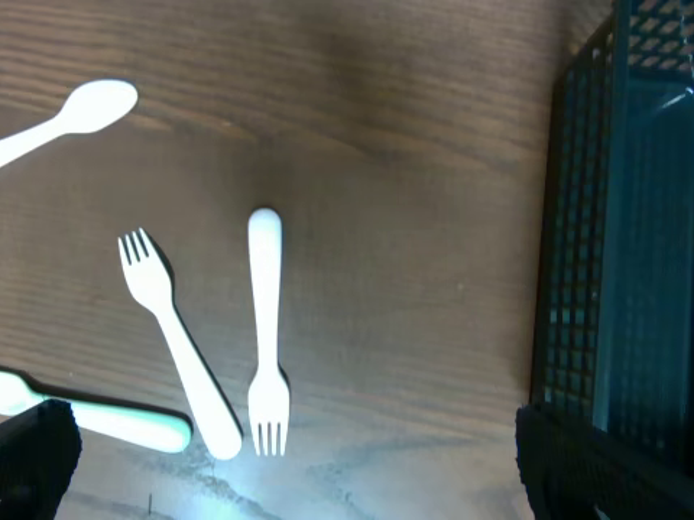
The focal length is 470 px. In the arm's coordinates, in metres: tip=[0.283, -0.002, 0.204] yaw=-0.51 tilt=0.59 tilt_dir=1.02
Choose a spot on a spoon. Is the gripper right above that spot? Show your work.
Spoon: at (101, 100)
Spot straight below the gripper: (280, 355)
Error right in the image ≈ -0.125 m
Error up in the image ≈ 0.172 m
Image right, in the arm's axes = (cos(yaw), sin(yaw)) = (cos(-0.51), sin(-0.51)) = (0.873, -0.488)
Image up, in the arm's axes = (-sin(yaw), cos(yaw)) = (0.488, 0.873)
Move = error right × image right + error up × image up = -0.125 × (0.873, -0.488) + 0.172 × (0.488, 0.873) = (-0.025, 0.211) m
Target = tip + move = (0.283, -0.002) + (-0.025, 0.211) = (0.258, 0.209) m
Distance to move = √((-0.025)² + 0.211²) = 0.212 m
Lined up (within 0.02 m)? 0.212 ≥ 0.02, so no
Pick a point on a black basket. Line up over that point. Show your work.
Black basket: at (641, 330)
Spot straight below the gripper: (280, 355)
Error right in the image ≈ 0.240 m
Error up in the image ≈ 0.017 m
Image right, in the arm's axes = (cos(yaw), sin(yaw)) = (cos(-0.51), sin(-0.51)) = (0.873, -0.488)
Image up, in the arm's axes = (-sin(yaw), cos(yaw)) = (0.488, 0.873)
Move = error right × image right + error up × image up = 0.240 × (0.873, -0.488) + 0.017 × (0.488, 0.873) = (0.218, -0.102) m
Target = tip + move = (0.283, -0.002) + (0.218, -0.102) = (0.501, -0.104) m
Distance to move = √(0.218² + (-0.102)²) = 0.241 m
Already lined up (within 0.02 m)? 0.241 ≥ 0.02, so no
